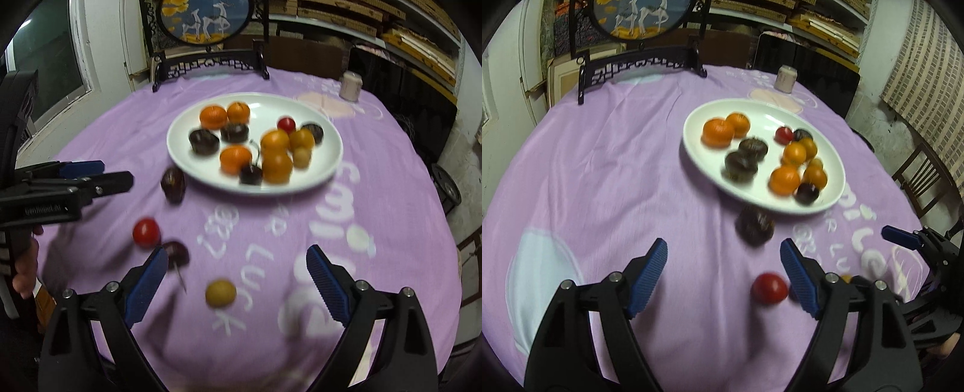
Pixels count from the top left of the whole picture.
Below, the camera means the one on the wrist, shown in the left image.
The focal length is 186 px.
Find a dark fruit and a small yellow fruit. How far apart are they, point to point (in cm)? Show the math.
Dark fruit: pixel (173, 184), depth ≈ 19.1 cm
Small yellow fruit: pixel (220, 293), depth ≈ 13.1 cm
Offset in the image plane ≈ 10.6 cm
Depth offset = 19.1 − 13.1 = 6.0 cm
Straight-line distance = √(offset in the image plane² + depth offset²) = √(10.6² + 6.0²) = 12.2 cm
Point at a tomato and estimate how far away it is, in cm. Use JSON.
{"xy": [147, 233], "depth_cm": 16.1}
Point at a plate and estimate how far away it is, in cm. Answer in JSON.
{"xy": [328, 133], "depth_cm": 25.7}
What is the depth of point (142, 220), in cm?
16.7
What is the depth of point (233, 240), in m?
0.181
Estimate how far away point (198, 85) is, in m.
0.485
